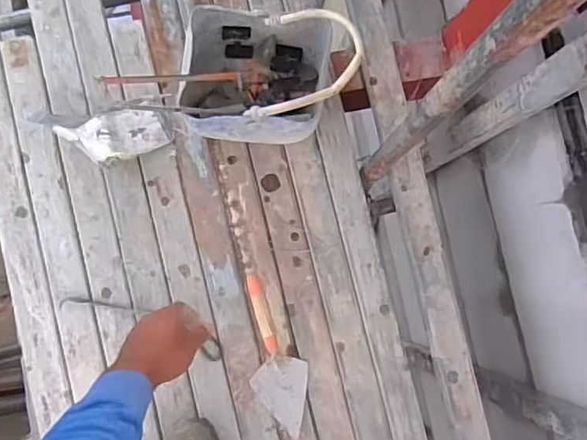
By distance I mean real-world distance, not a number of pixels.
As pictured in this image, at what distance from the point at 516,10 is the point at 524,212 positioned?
0.916 meters

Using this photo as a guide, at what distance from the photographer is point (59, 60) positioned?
49.85 inches

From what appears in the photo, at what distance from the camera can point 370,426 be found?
1241 millimetres

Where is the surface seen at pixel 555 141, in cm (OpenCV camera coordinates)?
(56.7, -16.9, 120.4)

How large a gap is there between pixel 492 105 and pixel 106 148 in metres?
0.904

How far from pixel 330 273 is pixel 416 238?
0.225 m

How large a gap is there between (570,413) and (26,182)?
4.392 feet

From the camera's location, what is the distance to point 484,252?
179.0 centimetres

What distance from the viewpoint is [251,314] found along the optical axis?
123.5cm

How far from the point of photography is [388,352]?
1265 mm

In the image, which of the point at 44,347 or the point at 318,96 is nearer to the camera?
the point at 318,96

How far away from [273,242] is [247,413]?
379 millimetres

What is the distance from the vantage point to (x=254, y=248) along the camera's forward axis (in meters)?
1.256

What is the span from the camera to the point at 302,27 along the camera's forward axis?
1286 millimetres

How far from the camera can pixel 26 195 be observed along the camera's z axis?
1.213 metres

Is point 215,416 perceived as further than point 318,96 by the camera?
Yes

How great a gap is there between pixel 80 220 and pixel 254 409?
569 mm

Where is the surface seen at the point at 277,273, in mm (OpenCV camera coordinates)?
(-36, 121, 1258)

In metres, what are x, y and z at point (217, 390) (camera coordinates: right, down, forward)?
(-0.168, 0.375, 1.220)

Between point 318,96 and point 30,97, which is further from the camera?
point 30,97

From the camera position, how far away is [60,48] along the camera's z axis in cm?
126.5
